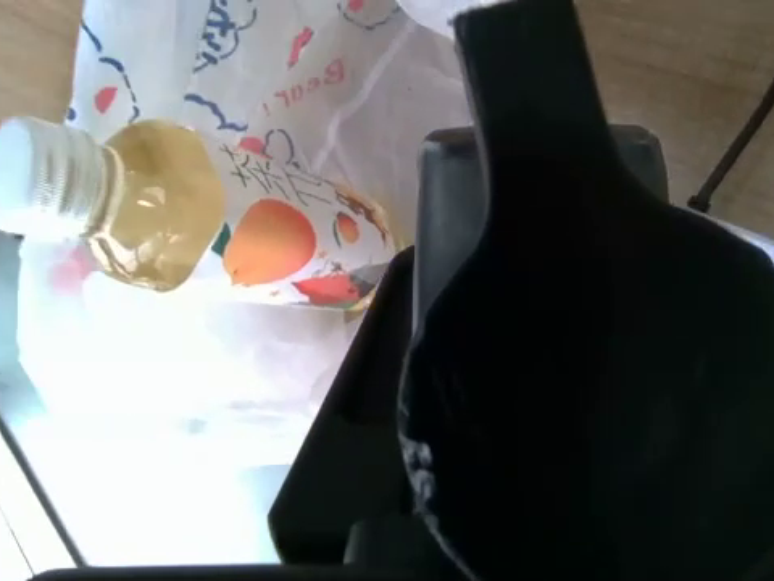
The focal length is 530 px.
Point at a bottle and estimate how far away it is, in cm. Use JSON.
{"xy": [205, 220], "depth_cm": 19.3}
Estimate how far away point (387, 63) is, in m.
0.325
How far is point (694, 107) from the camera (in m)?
0.239
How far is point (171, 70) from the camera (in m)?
0.208
